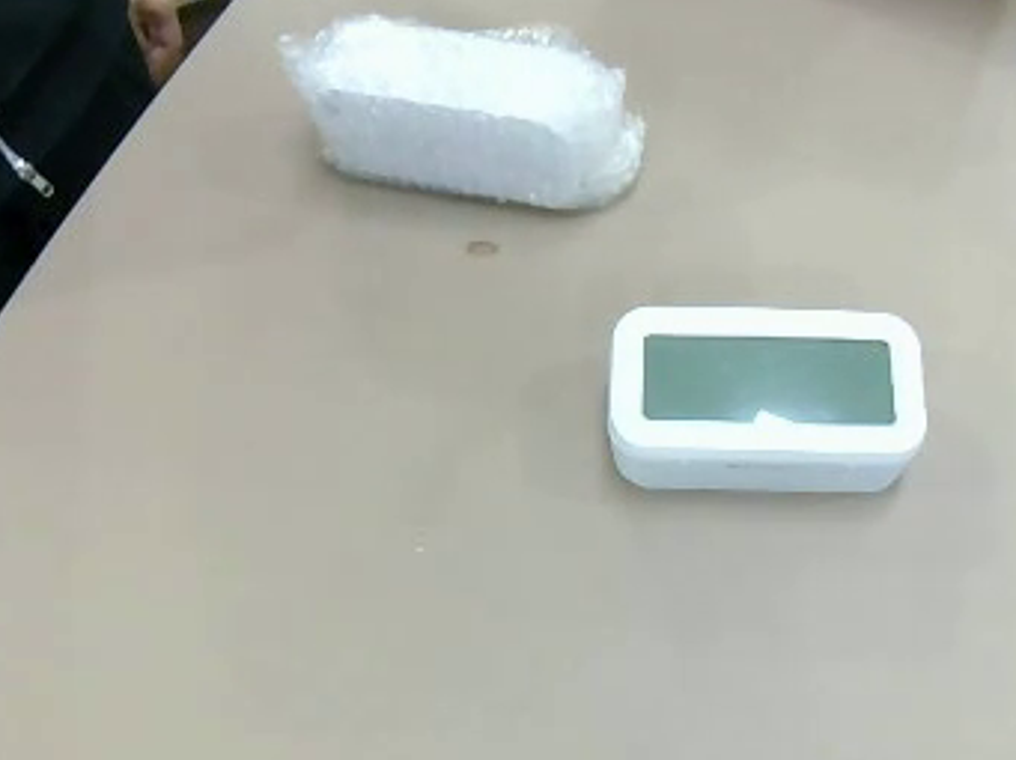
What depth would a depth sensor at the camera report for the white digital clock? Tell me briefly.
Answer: 44.6 cm from the camera.
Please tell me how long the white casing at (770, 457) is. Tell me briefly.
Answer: Approximately 13.6 cm.
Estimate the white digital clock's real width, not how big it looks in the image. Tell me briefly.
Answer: Maybe 8.0 cm.
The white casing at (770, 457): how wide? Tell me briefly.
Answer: Approximately 8.0 cm.
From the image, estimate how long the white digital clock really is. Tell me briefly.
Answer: It's 13.6 cm long.
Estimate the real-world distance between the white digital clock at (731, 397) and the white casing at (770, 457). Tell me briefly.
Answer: Roughly 3.0 cm.
